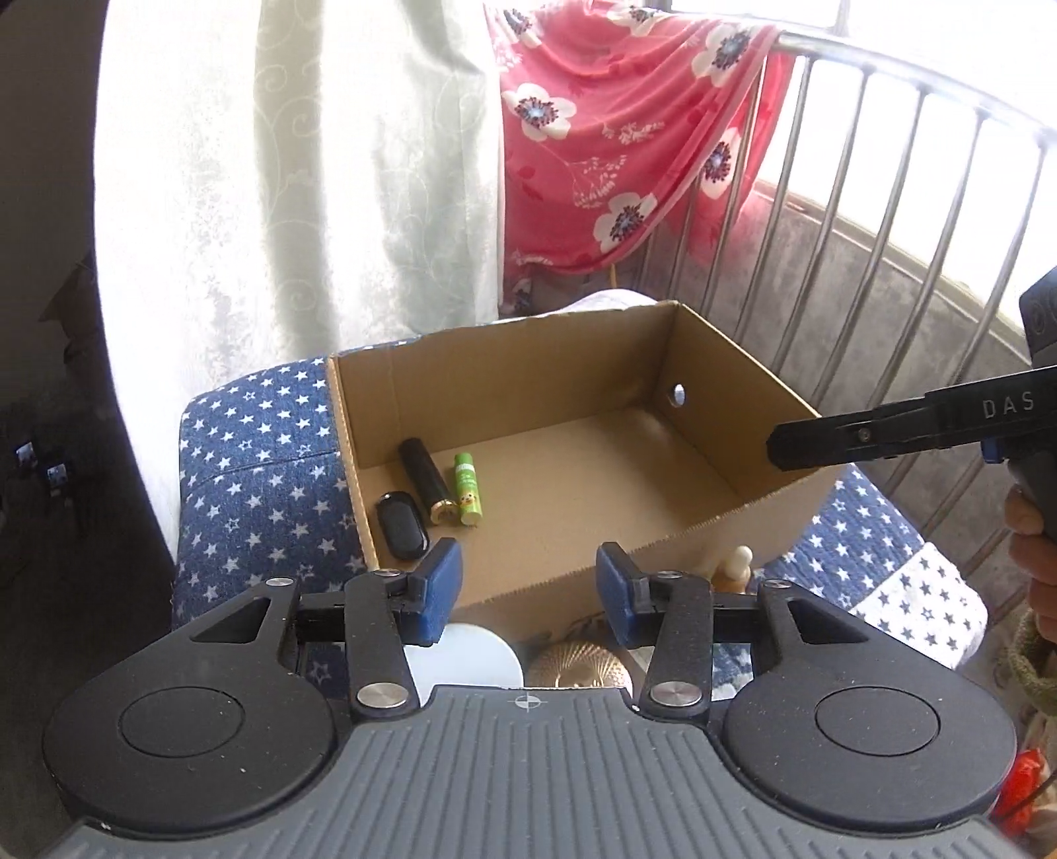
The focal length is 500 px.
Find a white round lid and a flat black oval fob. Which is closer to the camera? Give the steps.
White round lid: at (462, 654), depth: about 17.3 cm
Flat black oval fob: at (401, 525), depth: about 32.8 cm
Comparison: 17.3 < 32.8
Closer: white round lid
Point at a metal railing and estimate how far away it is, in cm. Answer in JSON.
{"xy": [885, 228], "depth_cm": 78.4}
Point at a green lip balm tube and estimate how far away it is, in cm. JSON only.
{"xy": [467, 488], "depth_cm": 35.6}
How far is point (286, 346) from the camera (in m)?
0.866
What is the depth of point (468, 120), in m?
0.898
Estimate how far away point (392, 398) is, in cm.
35.4
